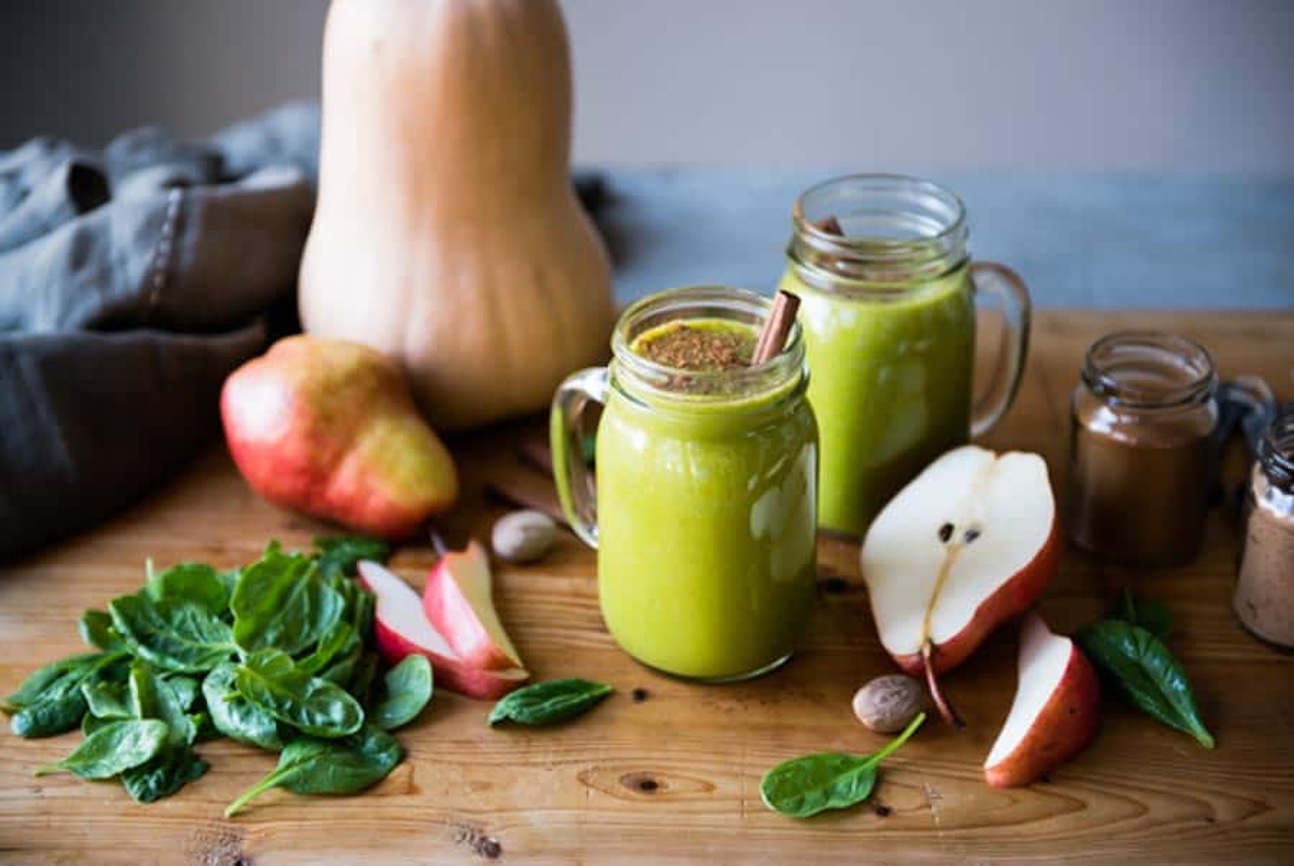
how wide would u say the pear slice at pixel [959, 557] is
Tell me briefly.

Best guess: 6.4 cm.

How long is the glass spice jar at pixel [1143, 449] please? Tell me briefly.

Roughly 8.9 cm.

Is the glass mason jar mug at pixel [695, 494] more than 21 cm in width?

Nope.

